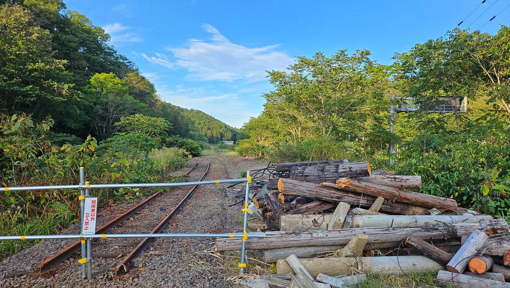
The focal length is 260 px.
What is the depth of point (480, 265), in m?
3.281
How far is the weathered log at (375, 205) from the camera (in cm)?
468.0
